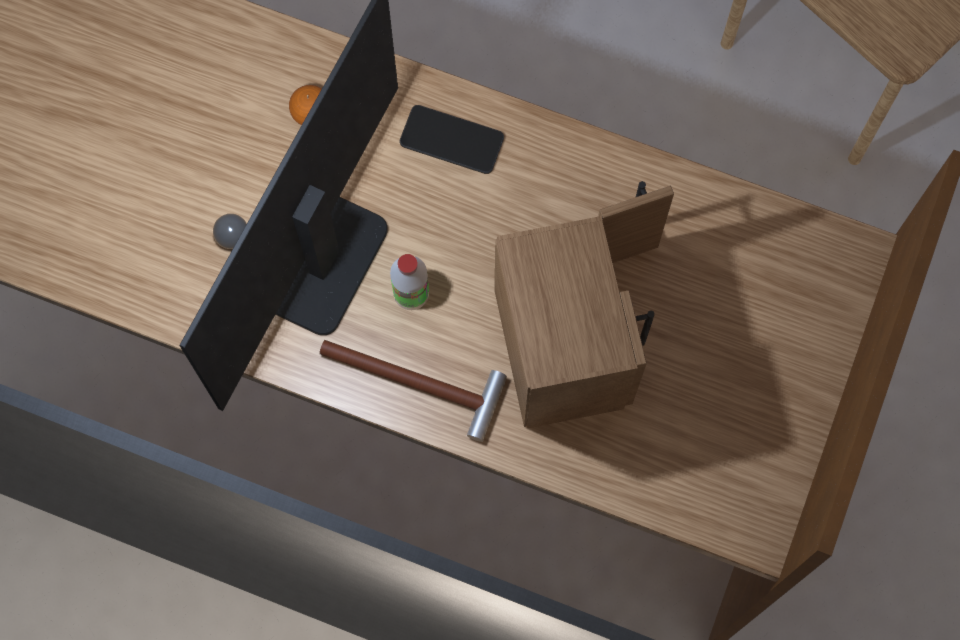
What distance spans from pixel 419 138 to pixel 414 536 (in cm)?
103.3

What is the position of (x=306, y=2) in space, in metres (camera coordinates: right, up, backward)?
(-0.385, 0.705, -3.964)

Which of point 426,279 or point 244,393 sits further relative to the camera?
point 244,393

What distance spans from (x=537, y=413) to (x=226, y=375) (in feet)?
1.537

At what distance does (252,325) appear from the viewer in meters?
2.649

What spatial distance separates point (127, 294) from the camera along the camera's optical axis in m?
2.842

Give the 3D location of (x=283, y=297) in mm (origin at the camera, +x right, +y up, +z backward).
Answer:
(-303, 35, -2754)

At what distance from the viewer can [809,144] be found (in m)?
3.868

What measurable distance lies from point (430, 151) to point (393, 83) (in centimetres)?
14.3

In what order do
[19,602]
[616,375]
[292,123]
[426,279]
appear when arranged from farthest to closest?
[19,602] → [292,123] → [426,279] → [616,375]

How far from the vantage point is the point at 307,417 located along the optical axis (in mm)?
3700

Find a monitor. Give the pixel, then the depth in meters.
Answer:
[296, 224], 2.608 meters

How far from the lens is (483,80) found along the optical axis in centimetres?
391.1

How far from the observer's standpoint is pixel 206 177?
9.504 ft

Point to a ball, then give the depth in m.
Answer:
(228, 230), 2.812 m

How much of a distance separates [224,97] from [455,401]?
25.38 inches

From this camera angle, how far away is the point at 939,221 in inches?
98.81

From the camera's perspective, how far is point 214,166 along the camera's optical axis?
2.902 m

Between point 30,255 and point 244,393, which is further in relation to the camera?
point 244,393
